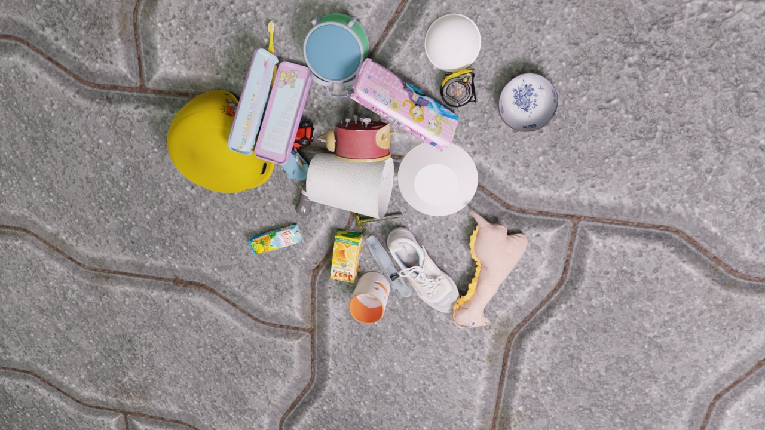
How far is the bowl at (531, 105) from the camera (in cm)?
108.1
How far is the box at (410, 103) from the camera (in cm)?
110.2
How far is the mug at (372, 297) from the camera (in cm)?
128.6
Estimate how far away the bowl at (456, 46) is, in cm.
106.6
